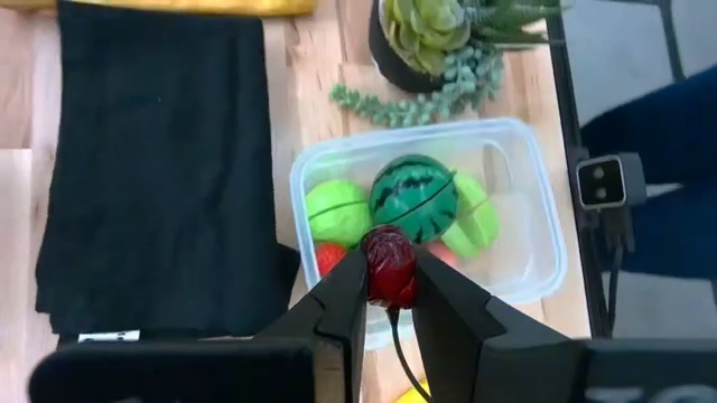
A straight line from the striped green watermelon at pixel (x=413, y=199) to the dark red berry at pixel (x=389, y=263) would be fourteen centimetres long.
In this image, the depth of the dark red berry at pixel (x=389, y=263) is roughly nine centimetres.
In camera coordinates, point (x=569, y=78) has a depth of thirty-eight centimetres.
As the crow flies, point (x=569, y=78) to point (x=236, y=244) is thirty-seven centimetres.
From where the picture was taken, the striped green watermelon at pixel (x=413, y=199) is about twenty-three centimetres away.
The distance between the camera and point (x=455, y=374) comes out to seven centimetres.
